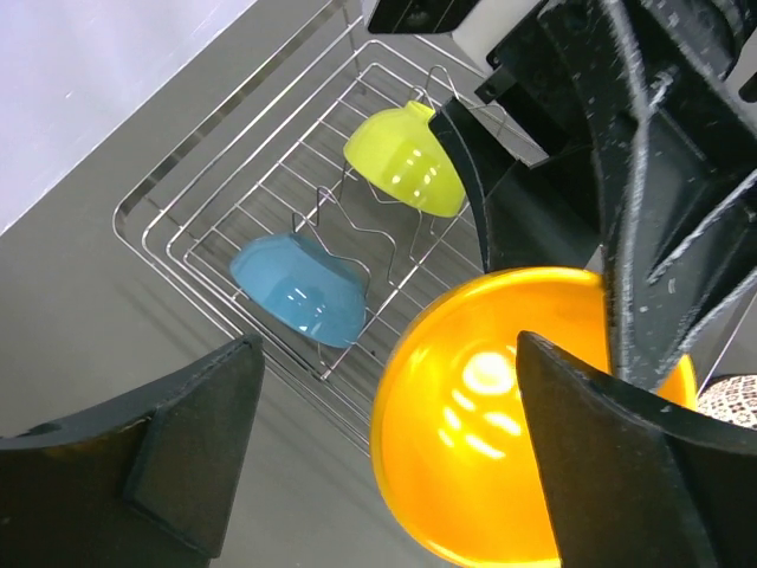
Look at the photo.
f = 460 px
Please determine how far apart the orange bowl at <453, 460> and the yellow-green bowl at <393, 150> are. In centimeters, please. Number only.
24.3
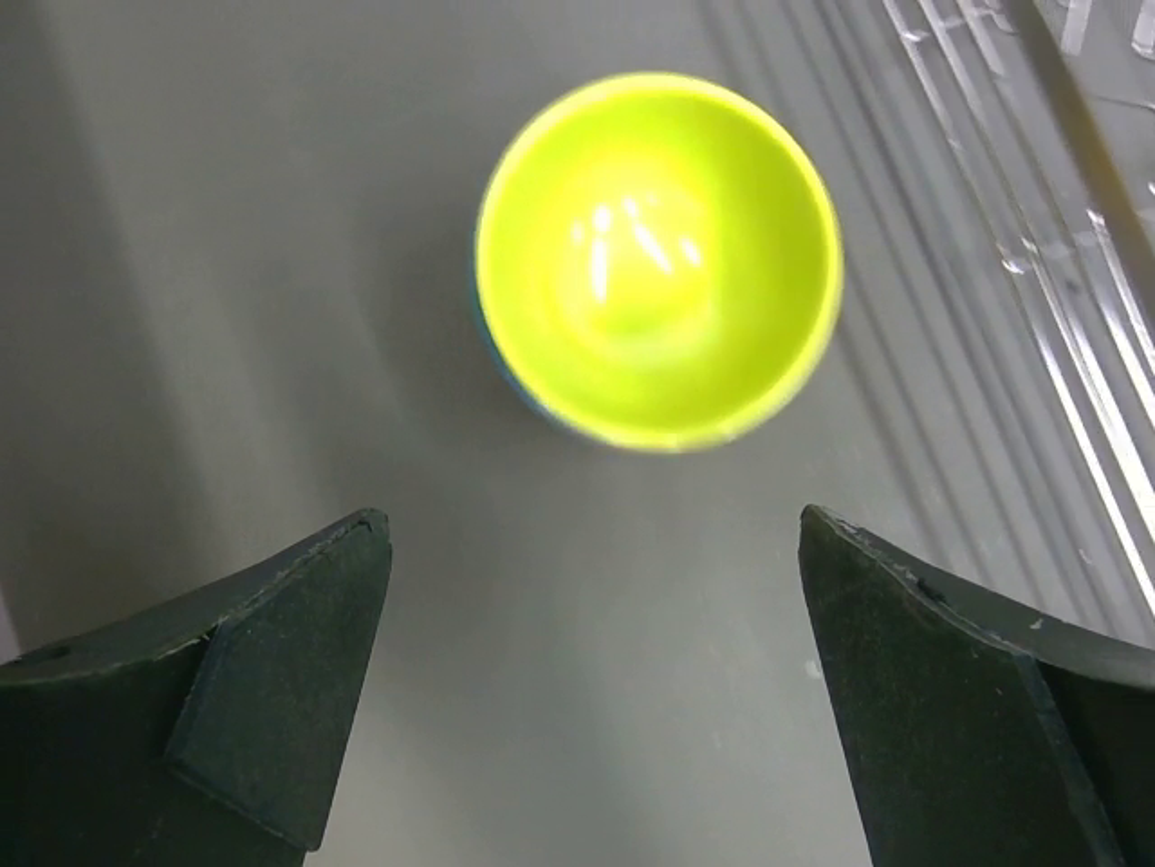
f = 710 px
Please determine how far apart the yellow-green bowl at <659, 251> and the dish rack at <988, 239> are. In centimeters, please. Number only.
16.4
